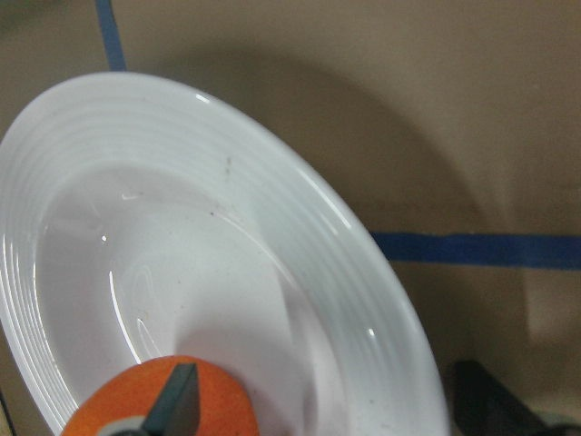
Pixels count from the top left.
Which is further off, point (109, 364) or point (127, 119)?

Point (109, 364), I'd say.

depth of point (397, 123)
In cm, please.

Depth: 12.4 centimeters.

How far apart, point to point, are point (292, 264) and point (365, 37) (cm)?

Roughly 6.9 centimeters in a straight line.

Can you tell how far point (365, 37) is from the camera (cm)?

12.2 centimeters.

